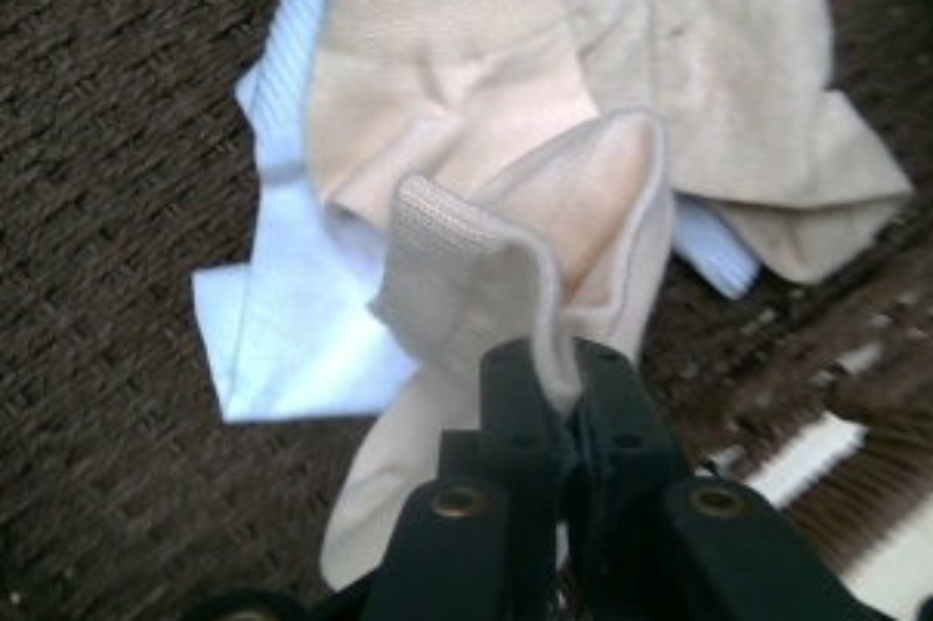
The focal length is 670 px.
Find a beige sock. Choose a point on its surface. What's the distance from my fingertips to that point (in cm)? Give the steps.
Where the fingertips would meet: at (542, 397), depth ≈ 11.4 cm
Beige sock: at (446, 88), depth ≈ 19.3 cm
Forward = object depth − fingertip depth = 19.3 − 11.4 = 7.9 cm
Right of the fingertips ≈ -2.1 cm
Down from the fingertips ≈ -8.4 cm
Distance = √(forward² + right² + down²) = √(7.9² + (-2.1)² + (-8.4)²) = 11.7 cm
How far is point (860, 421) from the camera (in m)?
0.175
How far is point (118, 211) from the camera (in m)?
0.210
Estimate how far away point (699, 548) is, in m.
0.065
